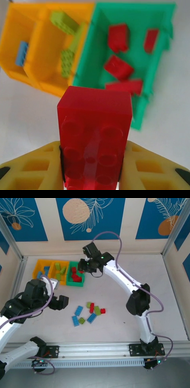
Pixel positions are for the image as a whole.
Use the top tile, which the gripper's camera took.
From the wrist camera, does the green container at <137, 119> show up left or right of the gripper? Going by the photo, right.
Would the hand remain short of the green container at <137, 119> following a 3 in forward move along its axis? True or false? True.
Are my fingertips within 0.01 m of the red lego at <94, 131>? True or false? False.
